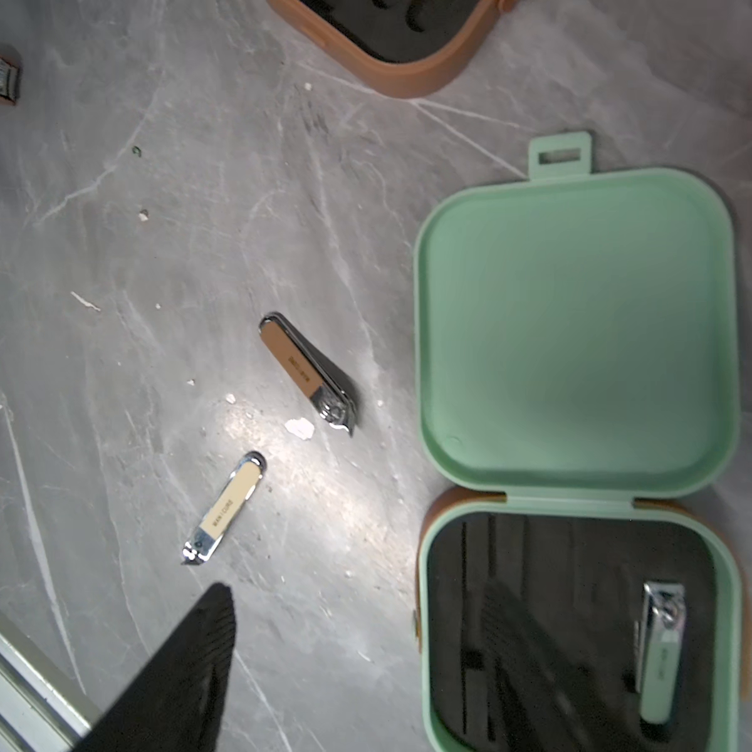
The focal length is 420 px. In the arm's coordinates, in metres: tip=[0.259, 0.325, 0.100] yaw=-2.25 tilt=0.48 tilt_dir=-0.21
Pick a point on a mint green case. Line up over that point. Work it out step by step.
Mint green case: pixel (574, 272)
Where the gripper would land: (385, 486)
Error right in the picture ≈ 0.071 m
Error up in the picture ≈ 0.083 m
Picture right, in the arm's axes = (cos(yaw), sin(yaw)) = (cos(-2.25), sin(-2.25)) = (-0.628, -0.778)
Picture up, in the arm's axes = (-sin(yaw), cos(yaw)) = (0.778, -0.628)
Move = error right * picture right + error up * picture up = 0.071 * (-0.628, -0.778) + 0.083 * (0.778, -0.628) = (0.020, -0.107) m
Target = tip + move = (0.259, 0.325) + (0.020, -0.107) = (0.279, 0.218) m
Length of the move = sqrt(0.020^2 + (-0.107)^2) = 0.109 m
Already lined up (within 0.02 m)? 0.109 >= 0.02, so no
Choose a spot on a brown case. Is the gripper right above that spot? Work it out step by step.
Brown case: pixel (407, 79)
Where the gripper would land: (385, 486)
Error right in the picture ≈ 0.009 m
Error up in the picture ≈ 0.149 m
Picture right, in the arm's axes = (cos(yaw), sin(yaw)) = (cos(-2.25), sin(-2.25)) = (-0.628, -0.778)
Picture up, in the arm's axes = (-sin(yaw), cos(yaw)) = (0.778, -0.628)
Move = error right * picture right + error up * picture up = 0.009 * (-0.628, -0.778) + 0.149 * (0.778, -0.628) = (0.110, -0.101) m
Target = tip + move = (0.259, 0.325) + (0.110, -0.101) = (0.369, 0.224) m
Length of the move = sqrt(0.110^2 + (-0.101)^2) = 0.149 m
Lined up (within 0.02 m)? 0.149 >= 0.02, so no
